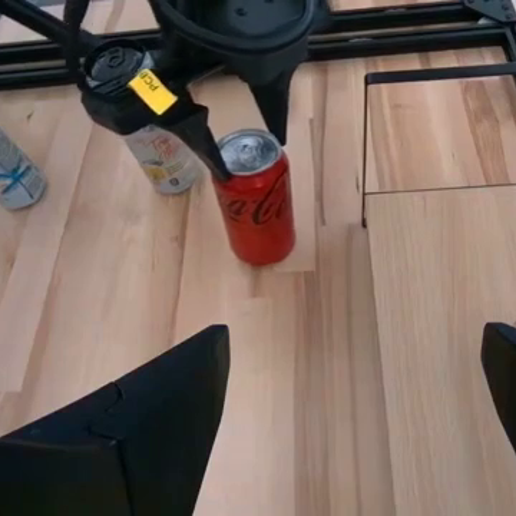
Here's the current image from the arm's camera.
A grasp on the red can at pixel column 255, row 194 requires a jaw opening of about 2.4 in.
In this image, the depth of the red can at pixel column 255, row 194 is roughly 14.9 in.
